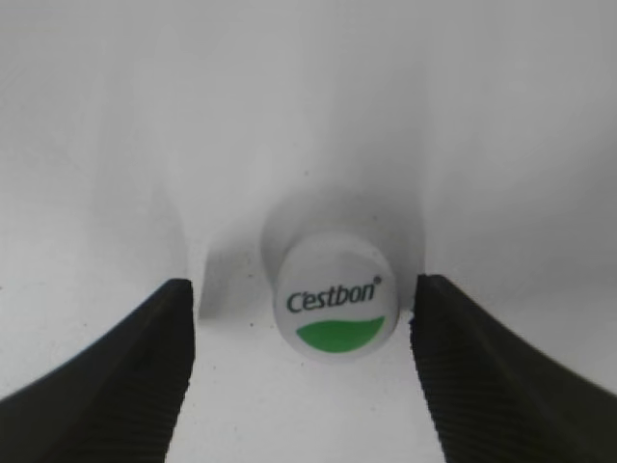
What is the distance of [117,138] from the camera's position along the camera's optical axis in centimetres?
10.6

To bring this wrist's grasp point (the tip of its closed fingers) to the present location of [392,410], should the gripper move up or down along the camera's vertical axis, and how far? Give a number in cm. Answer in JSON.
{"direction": "down", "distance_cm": 2.5}

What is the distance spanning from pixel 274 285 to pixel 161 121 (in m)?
0.046

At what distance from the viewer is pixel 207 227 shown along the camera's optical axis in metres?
0.111

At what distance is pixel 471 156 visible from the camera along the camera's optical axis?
10.4cm

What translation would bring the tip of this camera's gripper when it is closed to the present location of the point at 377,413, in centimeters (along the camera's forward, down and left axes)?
(0.1, 2.6, -1.8)

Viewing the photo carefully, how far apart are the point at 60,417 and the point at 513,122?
0.098 meters

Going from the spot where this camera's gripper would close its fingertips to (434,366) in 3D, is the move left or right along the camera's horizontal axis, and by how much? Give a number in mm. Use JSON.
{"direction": "right", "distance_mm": 29}

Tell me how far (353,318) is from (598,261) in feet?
0.191

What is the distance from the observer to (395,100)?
0.102m

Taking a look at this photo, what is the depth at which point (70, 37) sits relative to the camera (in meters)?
0.101

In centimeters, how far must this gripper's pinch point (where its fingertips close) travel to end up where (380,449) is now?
4.1

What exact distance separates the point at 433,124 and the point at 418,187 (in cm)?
1.4

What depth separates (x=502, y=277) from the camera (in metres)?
0.111

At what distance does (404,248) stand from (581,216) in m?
0.040

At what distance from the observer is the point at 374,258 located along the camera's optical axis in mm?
101

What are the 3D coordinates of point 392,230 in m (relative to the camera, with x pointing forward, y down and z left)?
(0.109, 0.004, -0.019)

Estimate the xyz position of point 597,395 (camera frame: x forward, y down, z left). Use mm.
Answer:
(70, 27, -42)

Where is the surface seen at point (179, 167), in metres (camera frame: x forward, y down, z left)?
(0.107, -0.011, 0.030)

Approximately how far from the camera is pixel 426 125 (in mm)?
103

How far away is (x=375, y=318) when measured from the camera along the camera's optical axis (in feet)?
0.335
